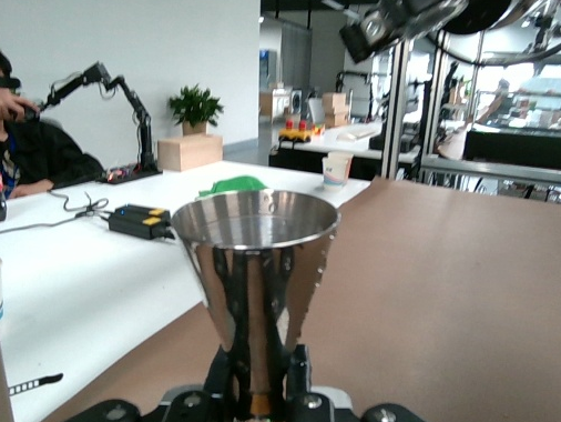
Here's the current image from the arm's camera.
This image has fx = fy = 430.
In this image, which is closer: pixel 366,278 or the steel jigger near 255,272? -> The steel jigger near 255,272 sits closer.
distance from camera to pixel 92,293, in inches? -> Depth: 23 in.
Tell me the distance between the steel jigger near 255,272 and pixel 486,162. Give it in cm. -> Straight line: 184 cm.
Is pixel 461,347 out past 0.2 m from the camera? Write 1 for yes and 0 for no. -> 1
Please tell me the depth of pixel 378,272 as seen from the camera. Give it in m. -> About 0.68 m.
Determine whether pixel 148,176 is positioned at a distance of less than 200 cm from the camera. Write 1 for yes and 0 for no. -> 1
